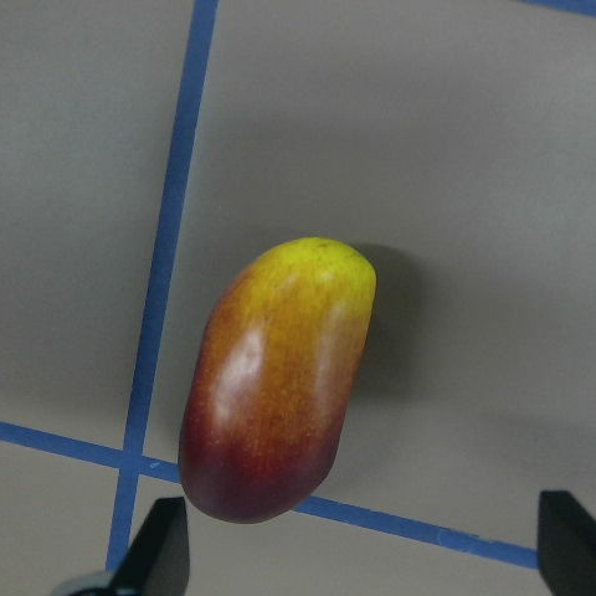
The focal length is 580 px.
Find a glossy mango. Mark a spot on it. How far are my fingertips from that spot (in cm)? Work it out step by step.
Where the fingertips would meet: at (358, 506), depth ≈ 16.0 cm
Glossy mango: at (277, 379), depth ≈ 20.1 cm
Ahead = object depth − fingertip depth = 20.1 − 16.0 = 4.1 cm
Right of the fingertips ≈ -2.5 cm
Down from the fingertips ≈ -3.0 cm
Distance = √(ahead² + right² + down²) = √(4.1² + (-2.5)² + (-3.0)²) = 5.7 cm
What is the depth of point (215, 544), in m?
0.278
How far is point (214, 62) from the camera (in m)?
0.240
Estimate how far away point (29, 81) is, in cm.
24.8
